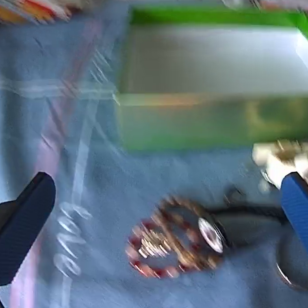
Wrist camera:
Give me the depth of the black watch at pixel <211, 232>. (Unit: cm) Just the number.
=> 20.3
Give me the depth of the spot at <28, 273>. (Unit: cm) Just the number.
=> 20.3
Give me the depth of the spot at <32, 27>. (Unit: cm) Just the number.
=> 46.8
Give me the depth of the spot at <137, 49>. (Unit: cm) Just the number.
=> 38.7
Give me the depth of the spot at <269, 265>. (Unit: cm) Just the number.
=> 20.4
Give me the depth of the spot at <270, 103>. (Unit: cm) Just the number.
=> 22.8
